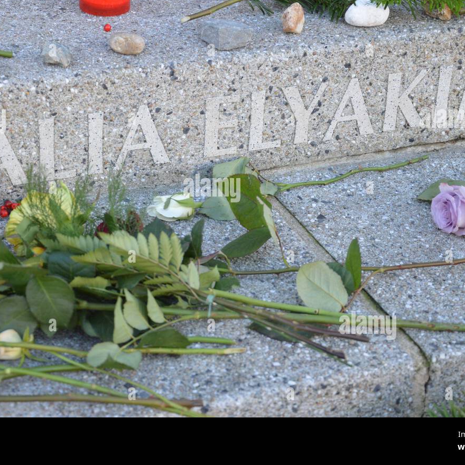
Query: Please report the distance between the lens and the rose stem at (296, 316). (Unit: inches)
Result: The camera is 44.5 in from the rose stem at (296, 316).
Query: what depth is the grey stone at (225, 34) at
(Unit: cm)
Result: Its depth is about 133.2 cm.
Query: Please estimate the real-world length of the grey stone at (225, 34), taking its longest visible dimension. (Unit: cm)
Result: It measures roughly 6.0 cm.
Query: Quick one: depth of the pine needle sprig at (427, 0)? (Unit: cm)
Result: 139.9 cm.
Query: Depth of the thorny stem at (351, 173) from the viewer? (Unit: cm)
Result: I'd say 139.2 cm.
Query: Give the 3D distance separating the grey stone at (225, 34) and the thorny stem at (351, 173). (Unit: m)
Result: Around 0.227 m.
